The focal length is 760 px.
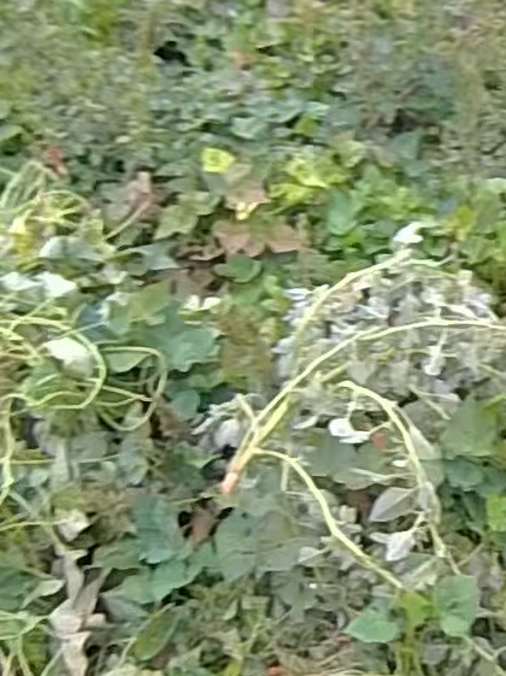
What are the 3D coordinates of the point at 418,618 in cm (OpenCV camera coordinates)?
(25.9, 43.9, 113.6)

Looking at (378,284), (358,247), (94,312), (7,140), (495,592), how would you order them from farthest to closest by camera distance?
(7,140)
(358,247)
(94,312)
(378,284)
(495,592)

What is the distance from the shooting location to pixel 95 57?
221.4 centimetres

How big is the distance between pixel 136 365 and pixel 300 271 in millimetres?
475

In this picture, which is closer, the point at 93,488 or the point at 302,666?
the point at 302,666

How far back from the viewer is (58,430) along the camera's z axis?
5.427ft

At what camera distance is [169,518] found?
4.535 feet

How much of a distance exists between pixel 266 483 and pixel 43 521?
20.16 inches

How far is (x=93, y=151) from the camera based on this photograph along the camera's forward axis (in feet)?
7.51

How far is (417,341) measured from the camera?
131.3 cm

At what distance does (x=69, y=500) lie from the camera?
1580mm

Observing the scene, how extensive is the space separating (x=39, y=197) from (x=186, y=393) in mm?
717

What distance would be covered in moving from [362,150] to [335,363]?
45.21 inches

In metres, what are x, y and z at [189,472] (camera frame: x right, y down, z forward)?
(-0.121, 0.275, 1.554)

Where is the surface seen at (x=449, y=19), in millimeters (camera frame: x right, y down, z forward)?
(544, -859, 2111)

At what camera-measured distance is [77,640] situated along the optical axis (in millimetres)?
1433

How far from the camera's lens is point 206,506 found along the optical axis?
1544 mm

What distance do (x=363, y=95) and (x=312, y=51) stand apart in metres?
0.46

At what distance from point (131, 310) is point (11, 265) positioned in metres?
0.37

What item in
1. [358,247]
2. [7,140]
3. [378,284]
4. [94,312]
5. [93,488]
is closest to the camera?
[378,284]

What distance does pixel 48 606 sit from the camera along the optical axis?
1509mm

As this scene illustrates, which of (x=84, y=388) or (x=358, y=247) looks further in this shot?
(x=358, y=247)

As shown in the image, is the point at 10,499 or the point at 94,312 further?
the point at 94,312
